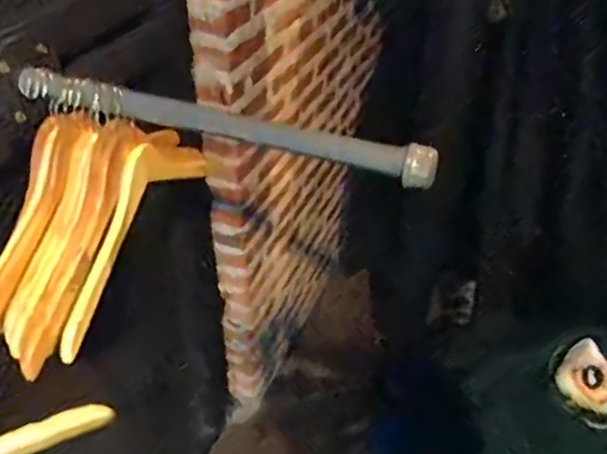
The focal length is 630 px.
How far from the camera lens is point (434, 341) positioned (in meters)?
2.080

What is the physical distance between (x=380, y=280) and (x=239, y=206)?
80.0cm

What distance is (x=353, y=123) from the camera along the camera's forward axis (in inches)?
75.84

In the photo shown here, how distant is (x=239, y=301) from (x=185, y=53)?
26.01 inches

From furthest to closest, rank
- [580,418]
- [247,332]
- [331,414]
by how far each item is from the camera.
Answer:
[331,414]
[247,332]
[580,418]

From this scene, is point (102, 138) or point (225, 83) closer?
point (102, 138)

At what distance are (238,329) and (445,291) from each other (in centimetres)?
73.1

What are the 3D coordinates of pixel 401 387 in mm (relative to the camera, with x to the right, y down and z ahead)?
(323, 533, 2068)

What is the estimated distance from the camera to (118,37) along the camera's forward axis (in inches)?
38.06

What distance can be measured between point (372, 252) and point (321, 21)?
76.9 centimetres

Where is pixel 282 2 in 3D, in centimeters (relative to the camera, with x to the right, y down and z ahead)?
(-4.3, -46.7, 131.1)

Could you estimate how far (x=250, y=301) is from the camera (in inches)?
61.94

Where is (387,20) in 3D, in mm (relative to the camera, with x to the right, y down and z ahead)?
(257, -634, 1914)

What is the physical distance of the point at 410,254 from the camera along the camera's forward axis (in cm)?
202.3

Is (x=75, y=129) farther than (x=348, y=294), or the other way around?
(x=348, y=294)

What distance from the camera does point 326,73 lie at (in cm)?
166.5

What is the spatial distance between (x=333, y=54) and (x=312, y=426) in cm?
109.1

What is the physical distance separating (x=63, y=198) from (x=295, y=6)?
31.33 inches

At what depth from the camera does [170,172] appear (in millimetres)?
848

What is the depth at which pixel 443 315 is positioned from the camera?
203.8 centimetres

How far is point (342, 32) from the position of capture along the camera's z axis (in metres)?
1.696

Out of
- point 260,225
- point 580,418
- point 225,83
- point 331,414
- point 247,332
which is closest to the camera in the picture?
point 580,418

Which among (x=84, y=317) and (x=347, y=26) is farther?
(x=347, y=26)
